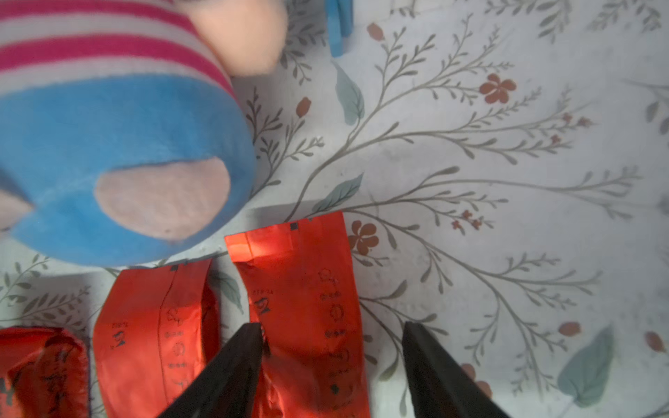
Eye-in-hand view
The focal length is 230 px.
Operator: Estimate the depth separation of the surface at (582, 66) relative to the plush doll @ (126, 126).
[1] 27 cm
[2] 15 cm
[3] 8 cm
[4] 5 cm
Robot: 4
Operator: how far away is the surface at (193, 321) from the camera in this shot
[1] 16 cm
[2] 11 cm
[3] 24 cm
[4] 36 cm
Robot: 2
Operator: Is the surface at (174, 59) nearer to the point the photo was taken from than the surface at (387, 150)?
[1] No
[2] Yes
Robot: 2
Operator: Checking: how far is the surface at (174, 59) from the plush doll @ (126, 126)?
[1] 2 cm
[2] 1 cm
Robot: 1
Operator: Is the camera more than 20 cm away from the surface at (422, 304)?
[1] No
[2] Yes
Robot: 1
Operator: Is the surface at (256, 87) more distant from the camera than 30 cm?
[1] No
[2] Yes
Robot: 1
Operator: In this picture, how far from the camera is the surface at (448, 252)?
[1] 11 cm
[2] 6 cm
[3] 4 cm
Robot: 1
